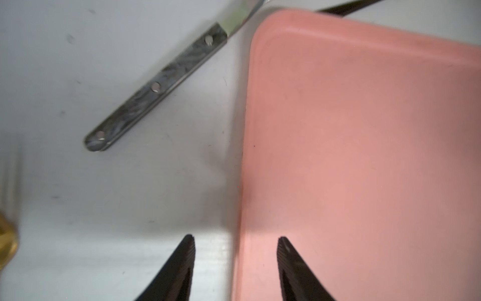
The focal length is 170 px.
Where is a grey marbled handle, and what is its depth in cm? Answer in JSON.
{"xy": [157, 88], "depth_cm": 11.2}
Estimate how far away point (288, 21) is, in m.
0.126
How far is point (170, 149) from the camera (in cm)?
12.2
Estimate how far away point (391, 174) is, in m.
0.143
